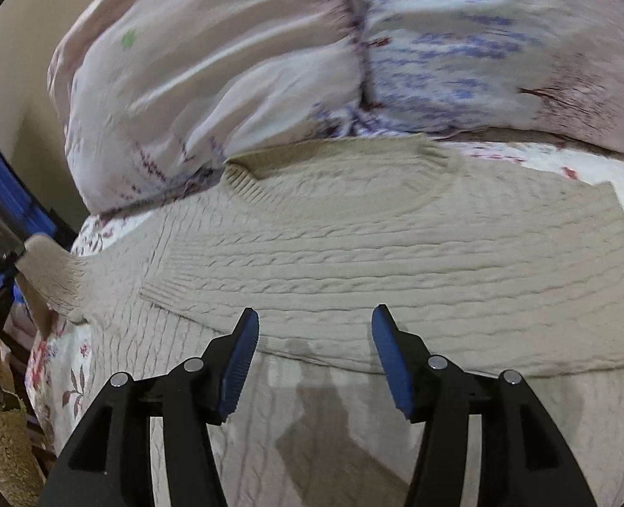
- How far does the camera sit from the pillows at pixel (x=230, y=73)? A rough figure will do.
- Estimated at 8 inches.
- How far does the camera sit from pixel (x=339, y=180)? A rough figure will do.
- Estimated at 10 inches.
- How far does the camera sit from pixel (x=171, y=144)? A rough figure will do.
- Estimated at 10 inches.
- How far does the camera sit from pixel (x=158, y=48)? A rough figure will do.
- Estimated at 6 inches.
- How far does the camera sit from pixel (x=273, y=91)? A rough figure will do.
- Estimated at 8 inches.
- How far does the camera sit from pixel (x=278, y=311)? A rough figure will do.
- Estimated at 7 inches.
